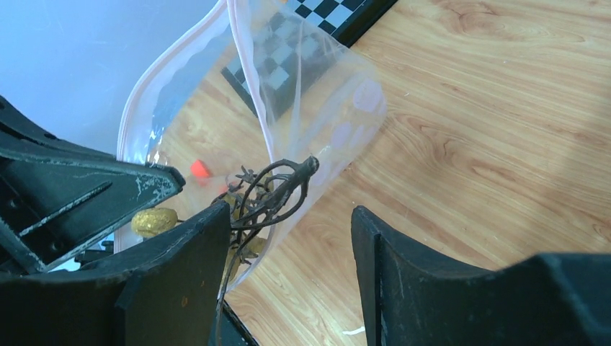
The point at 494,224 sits 0.347 metres from the camera.
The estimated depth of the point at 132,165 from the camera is 0.171 metres.
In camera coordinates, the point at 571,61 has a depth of 0.365 metres.
